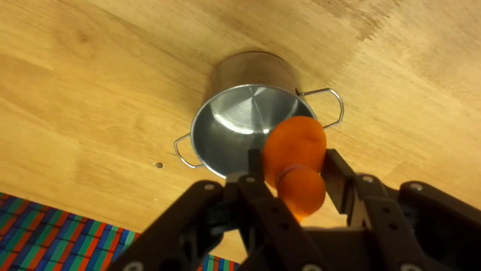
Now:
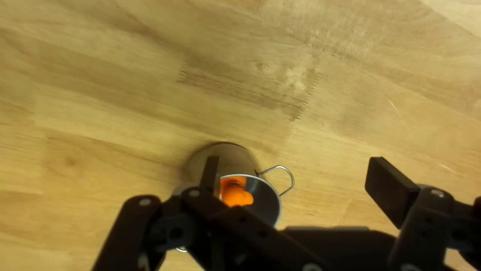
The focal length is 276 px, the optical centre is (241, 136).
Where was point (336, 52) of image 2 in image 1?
out of view
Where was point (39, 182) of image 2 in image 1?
[49, 55]
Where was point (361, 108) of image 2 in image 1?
[462, 41]
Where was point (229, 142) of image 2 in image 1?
[271, 52]
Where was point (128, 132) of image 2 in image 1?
[150, 12]
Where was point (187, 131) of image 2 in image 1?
[222, 26]
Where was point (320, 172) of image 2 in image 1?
[374, 118]
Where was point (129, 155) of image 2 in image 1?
[149, 43]
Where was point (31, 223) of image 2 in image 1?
[42, 101]
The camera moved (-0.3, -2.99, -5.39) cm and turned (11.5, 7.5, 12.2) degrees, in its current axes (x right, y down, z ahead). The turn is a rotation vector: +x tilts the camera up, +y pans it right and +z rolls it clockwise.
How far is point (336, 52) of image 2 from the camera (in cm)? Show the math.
Match in image 1: out of view, so can't triangulate
Depth: about 27.7 cm
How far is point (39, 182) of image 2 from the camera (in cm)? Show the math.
Match in image 1: (49, 55)
Lens distortion: small
Without the rotation = (49, 55) rotated by (-11.5, -7.5, -12.2) degrees = (-13, 156)
Shift in x = -13 - 39 = -52 px
Pixels from centre = -13 - 241 = -254 px
Depth = (focal length * move right - pixels from centre * move ahead) / shift = (276 * (-0.3) - (-254) * (-5.39)) / (-52) = (-82.8 - 1369.06) / (-52) = -1451.86 / (-52) = 27.9 cm
